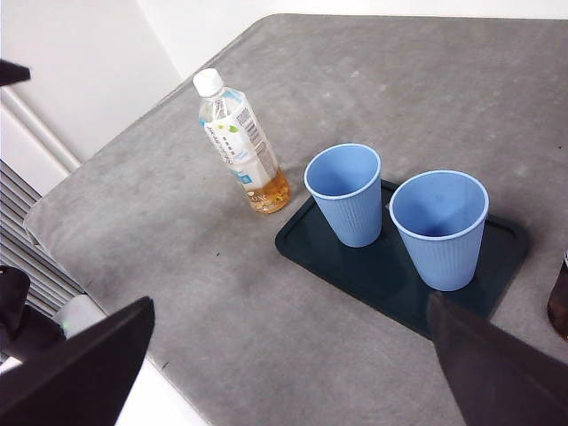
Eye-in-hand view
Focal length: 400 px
Prompt: Is it a mistake to think the white cap at (208, 82) is smaller in real life than the bottle at (227, 120)?
A: no
B: yes
Response: A

Prompt: Which of the bottle at (227, 120) or the white cap at (208, 82) would throw a shadow covering less area if both stood equally far from a single light?
A: the white cap
B: the bottle
Response: A

